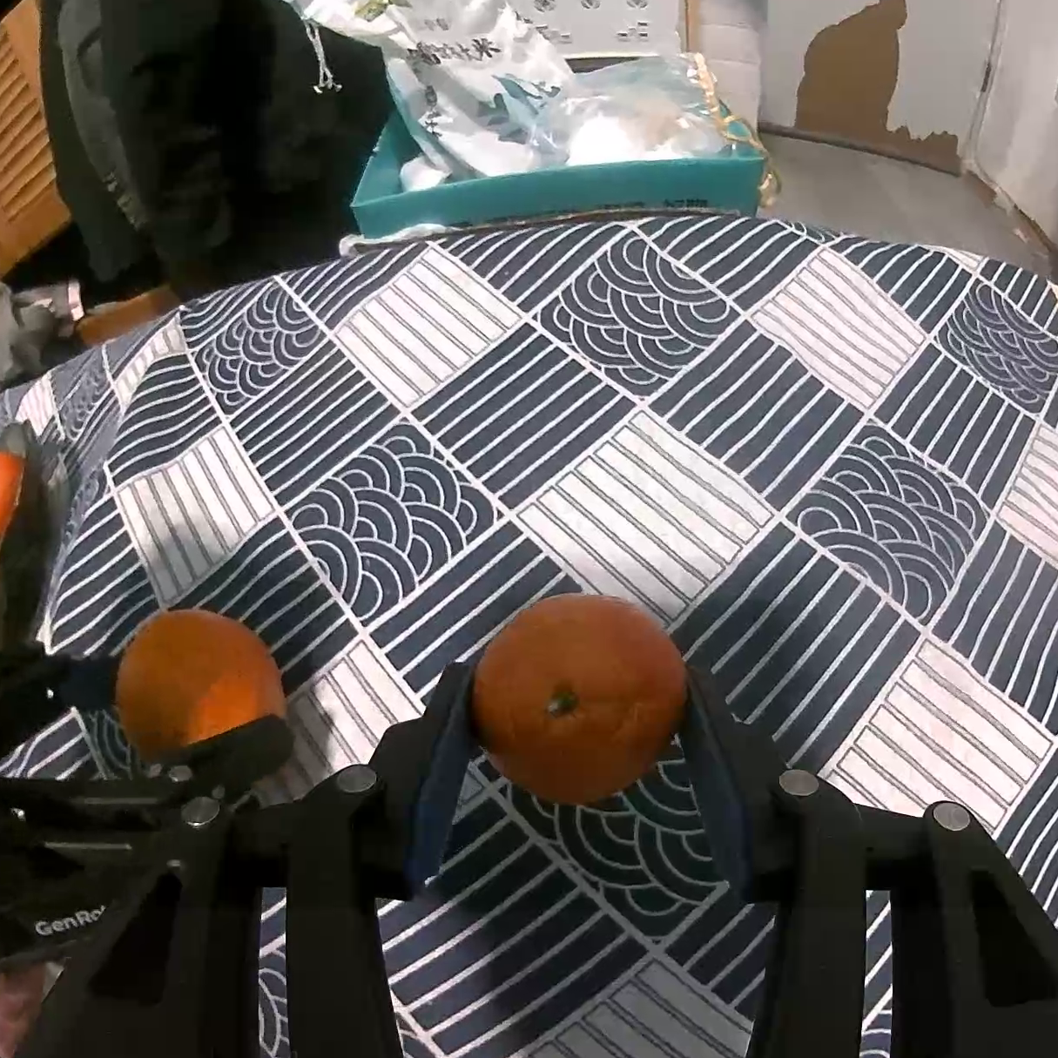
Suppose a lens blur is added that grows stronger with distance from the camera. Which of the large round orange at (x=581, y=683) or the dark coat would be less blurred?
A. the large round orange B. the dark coat
Answer:
A
Drawing a vertical line through the dark coat, how many of the large round orange at (x=581, y=683) and the dark coat lie strictly to its right in the picture: one or none?
A. none B. one
Answer:
B
Quick one: tapping the dark coat to move it farther from the large round orange at (x=581, y=683). right or left side, as seen in the image?
A. left B. right
Answer:
B
